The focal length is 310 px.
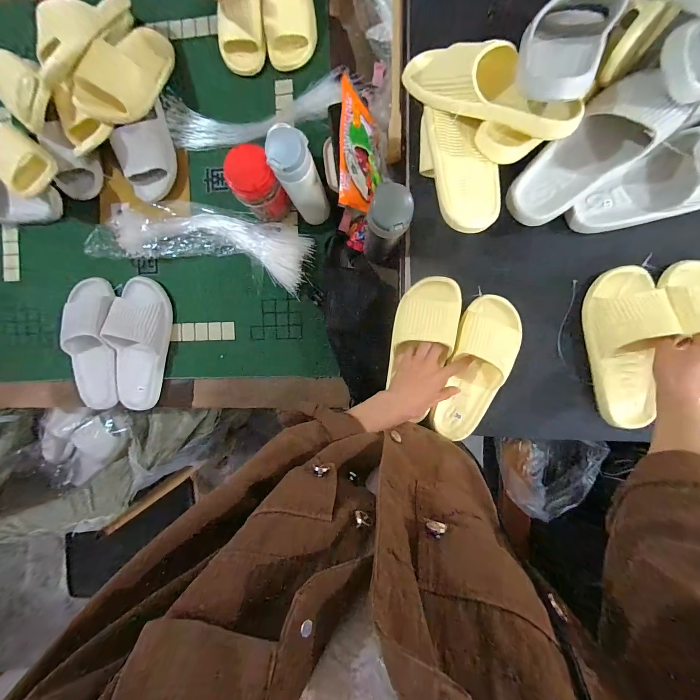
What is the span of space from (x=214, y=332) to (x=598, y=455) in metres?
0.917

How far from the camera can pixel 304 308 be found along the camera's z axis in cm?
68.2

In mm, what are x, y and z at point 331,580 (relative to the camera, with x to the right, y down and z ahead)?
(-11, 140, 188)

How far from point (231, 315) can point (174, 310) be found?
0.441ft

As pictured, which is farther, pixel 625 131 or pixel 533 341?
pixel 533 341

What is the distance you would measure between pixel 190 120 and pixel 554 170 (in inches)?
29.81

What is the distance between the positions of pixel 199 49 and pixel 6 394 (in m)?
1.031

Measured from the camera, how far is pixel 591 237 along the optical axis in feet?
1.673

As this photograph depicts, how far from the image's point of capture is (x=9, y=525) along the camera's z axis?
0.806 metres

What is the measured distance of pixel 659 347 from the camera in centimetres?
47.0

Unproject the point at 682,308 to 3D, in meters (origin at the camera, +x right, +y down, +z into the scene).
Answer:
(0.499, -0.062, 0.466)

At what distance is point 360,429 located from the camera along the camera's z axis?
0.407 meters

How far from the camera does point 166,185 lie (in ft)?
2.326

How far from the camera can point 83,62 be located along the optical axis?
0.595 meters

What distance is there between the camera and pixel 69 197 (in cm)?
73.9

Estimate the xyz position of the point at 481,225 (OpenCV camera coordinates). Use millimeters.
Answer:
(188, -178, 441)

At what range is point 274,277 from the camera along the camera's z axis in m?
0.671

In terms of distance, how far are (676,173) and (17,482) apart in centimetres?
169.3

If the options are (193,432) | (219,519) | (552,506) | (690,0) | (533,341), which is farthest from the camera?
(193,432)

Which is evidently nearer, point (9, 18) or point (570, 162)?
point (570, 162)

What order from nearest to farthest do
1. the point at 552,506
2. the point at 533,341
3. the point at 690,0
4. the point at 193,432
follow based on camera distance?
the point at 690,0 < the point at 533,341 < the point at 552,506 < the point at 193,432

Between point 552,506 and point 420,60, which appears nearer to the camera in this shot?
point 420,60

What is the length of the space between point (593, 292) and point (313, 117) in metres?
0.641
